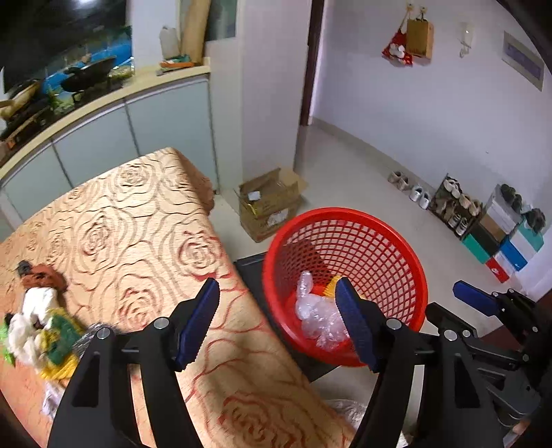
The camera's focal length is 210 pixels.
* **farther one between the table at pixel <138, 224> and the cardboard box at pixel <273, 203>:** the cardboard box
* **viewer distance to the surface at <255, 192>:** 103.0 cm
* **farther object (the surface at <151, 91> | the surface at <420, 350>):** the surface at <151, 91>
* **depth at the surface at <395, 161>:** 162.4 cm
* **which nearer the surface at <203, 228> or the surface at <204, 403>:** the surface at <204, 403>
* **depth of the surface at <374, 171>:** 161.5 cm
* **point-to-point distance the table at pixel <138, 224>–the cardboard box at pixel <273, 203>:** 75.8 cm
